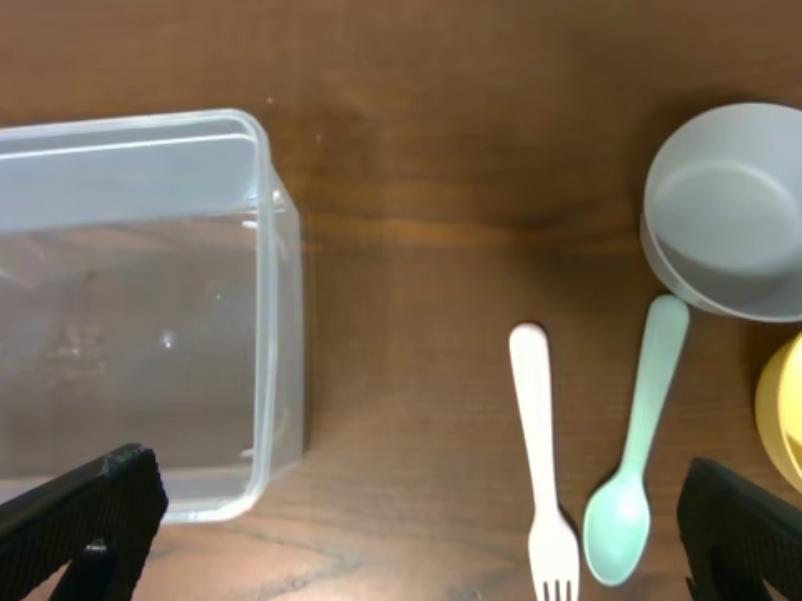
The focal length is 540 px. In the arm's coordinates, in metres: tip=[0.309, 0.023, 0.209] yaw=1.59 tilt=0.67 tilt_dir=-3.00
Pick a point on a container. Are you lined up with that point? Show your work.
Container: pixel (92, 267)
Spot straight below the gripper: (450, 450)
Offset right in the image ≈ -0.234 m
Offset up in the image ≈ 0.113 m
Image right, in the arm's axes = (cos(yaw), sin(yaw)) = (cos(1.59), sin(1.59)) = (-0.019, 1.000)
Image up, in the arm's axes = (-sin(yaw), cos(yaw)) = (-1.000, -0.019)
Move = offset right × image right + offset up × image up = -0.234 × (-0.019, 1.000) + 0.113 × (-1.000, -0.019) = (-0.109, -0.236) m
Goal = tip + move = (0.309, 0.023) + (-0.109, -0.236) = (0.200, -0.213) m
Length of the move = √((-0.109)² + (-0.236)²) = 0.260 m
Lined up (within 0.02 m)? 0.260 ≥ 0.02, so no
